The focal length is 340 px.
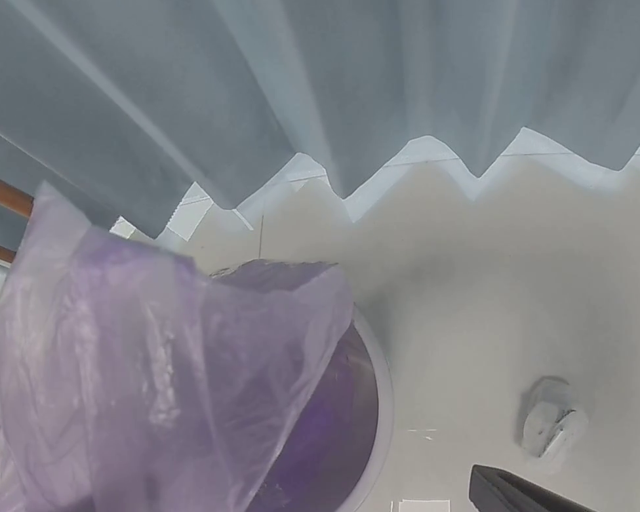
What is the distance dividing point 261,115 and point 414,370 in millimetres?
424

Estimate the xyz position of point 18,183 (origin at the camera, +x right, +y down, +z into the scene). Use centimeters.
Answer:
(-53.9, -15.4, 49.2)

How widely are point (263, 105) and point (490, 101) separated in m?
0.304

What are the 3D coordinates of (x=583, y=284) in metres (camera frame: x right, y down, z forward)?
(0.372, 0.027, 0.407)

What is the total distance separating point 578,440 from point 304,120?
1.726 ft

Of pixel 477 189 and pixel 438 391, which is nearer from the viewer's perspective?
pixel 438 391

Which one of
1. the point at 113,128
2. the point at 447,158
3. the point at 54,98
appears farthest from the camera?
the point at 447,158

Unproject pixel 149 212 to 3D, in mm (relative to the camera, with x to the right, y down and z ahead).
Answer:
(-309, -86, 587)

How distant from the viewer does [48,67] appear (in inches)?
13.78

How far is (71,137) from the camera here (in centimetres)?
41.9

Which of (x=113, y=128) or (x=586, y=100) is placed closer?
(x=586, y=100)

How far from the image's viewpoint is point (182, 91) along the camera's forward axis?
1.287 ft

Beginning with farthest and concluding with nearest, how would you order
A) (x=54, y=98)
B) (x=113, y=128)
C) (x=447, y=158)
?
1. (x=447, y=158)
2. (x=113, y=128)
3. (x=54, y=98)

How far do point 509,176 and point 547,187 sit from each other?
62 millimetres

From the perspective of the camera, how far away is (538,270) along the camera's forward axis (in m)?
0.435

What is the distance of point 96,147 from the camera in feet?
1.504

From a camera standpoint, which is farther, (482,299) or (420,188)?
(420,188)

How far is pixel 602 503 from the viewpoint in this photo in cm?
28.2

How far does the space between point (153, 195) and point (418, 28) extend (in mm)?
488

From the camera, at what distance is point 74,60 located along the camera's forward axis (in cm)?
29.6

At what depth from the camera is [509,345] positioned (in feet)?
1.333

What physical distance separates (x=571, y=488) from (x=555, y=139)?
0.500m

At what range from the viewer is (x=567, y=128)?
0.433 m
